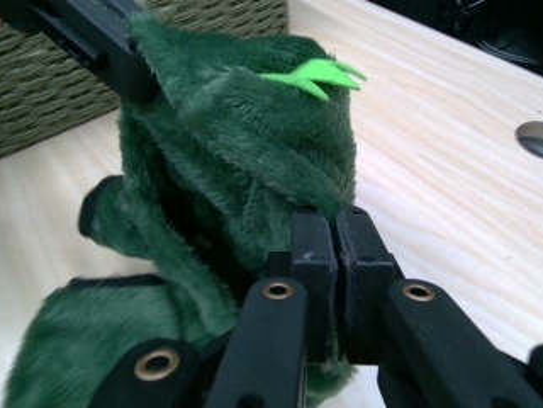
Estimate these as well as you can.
| the spot at x=404, y=96 z-depth | 35.1 cm |
| the spot at x=22, y=131 observed depth | 33.2 cm |
| depth at the spot at x=380, y=191 | 28.1 cm |
| viewer distance to the spot at x=443, y=220 | 26.0 cm |
| the spot at x=129, y=36 depth estimate | 12.5 cm |
| spatial distance the spot at x=129, y=36 to the spot at x=274, y=92 | 6.2 cm |
| the spot at x=274, y=92 range from camera | 9.6 cm |
| 3D dist the spot at x=404, y=96 to the spot at x=403, y=186 | 11.7 cm |
